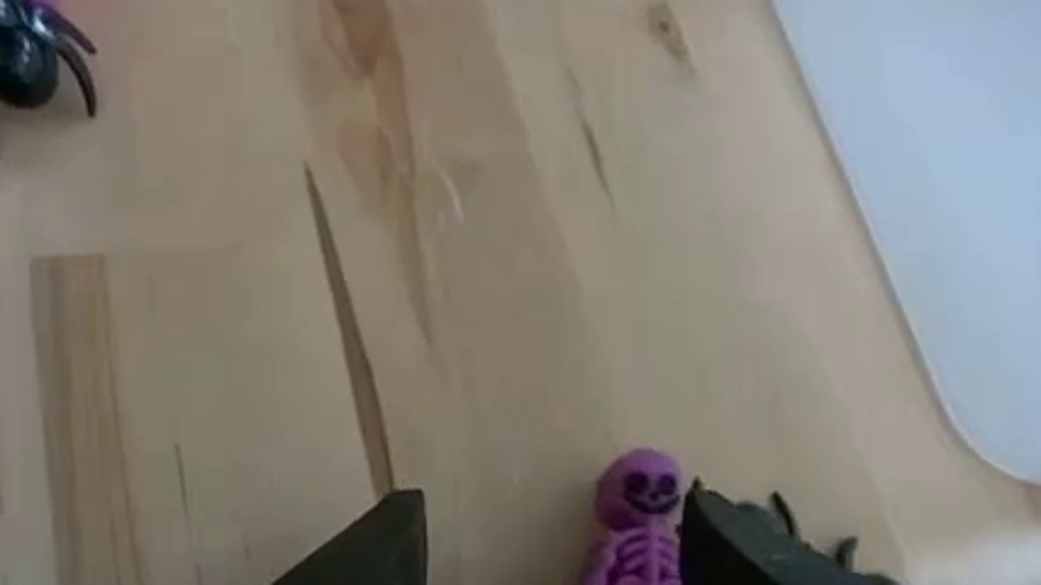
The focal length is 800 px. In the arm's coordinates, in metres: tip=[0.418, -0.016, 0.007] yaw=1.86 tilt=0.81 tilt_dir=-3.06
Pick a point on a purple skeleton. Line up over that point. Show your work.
Purple skeleton: at (635, 566)
Where the gripper would land: (542, 564)
Gap right in the image ≈ 0.011 m
Gap up in the image ≈ -0.001 m
Image right, in the arm's axes = (cos(yaw), sin(yaw)) = (cos(1.86), sin(1.86)) = (-0.285, 0.958)
Image up, in the arm's axes = (-sin(yaw), cos(yaw)) = (-0.958, -0.285)
Move = gap right × image right + gap up × image up = 0.011 × (-0.285, 0.958) + (-0.001) × (-0.958, -0.285) = (-0.002, 0.011) m
Target = tip + move = (0.418, -0.016) + (-0.002, 0.011) = (0.416, -0.005) m
Distance to move = √((-0.002)² + 0.011²) = 0.011 m
Lined up before the move (within 0.02 m)? 0.011 < 0.02, so yes
